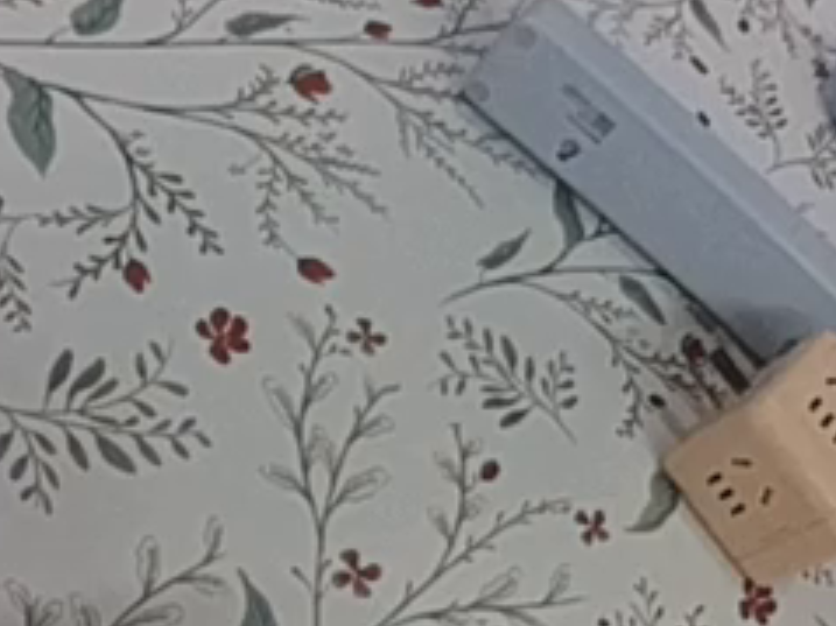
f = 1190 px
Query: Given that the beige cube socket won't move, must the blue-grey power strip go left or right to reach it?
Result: right
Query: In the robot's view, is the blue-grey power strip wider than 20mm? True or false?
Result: true
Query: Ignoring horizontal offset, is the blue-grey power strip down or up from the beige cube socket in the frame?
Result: up
